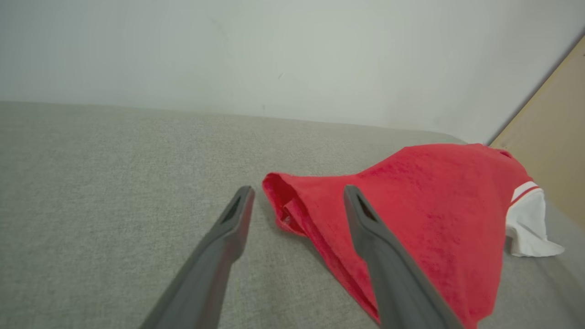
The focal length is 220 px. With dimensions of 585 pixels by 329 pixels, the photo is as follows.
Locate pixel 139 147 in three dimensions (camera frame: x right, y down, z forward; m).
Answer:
(-0.149, -0.011, 0.216)

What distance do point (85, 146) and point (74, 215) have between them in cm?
8.6

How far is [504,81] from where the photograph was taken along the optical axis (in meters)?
0.949

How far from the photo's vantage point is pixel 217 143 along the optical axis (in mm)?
252

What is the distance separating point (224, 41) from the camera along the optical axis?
0.480m

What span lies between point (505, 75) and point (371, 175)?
115.5 centimetres

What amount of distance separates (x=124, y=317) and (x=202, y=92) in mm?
501

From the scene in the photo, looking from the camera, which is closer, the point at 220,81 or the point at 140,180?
the point at 140,180

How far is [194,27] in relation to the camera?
44.3 cm

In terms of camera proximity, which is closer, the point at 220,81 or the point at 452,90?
the point at 220,81

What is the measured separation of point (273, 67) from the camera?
556 mm

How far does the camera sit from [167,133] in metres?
0.245

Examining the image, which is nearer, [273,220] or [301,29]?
[273,220]

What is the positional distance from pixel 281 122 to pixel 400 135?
237 mm

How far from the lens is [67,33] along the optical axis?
37.2 cm

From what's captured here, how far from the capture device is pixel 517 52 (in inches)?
33.38

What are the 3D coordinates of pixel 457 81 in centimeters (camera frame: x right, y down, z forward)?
(63.5, -29.9, 83.8)
